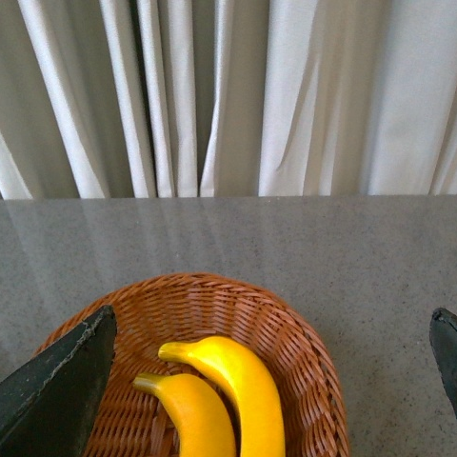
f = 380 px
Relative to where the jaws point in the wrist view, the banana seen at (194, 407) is 180 mm down.
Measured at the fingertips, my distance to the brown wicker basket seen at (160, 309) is 287 mm.
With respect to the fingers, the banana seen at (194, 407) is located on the left.
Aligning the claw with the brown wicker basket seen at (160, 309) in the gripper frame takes 88 mm left and 180 mm down.
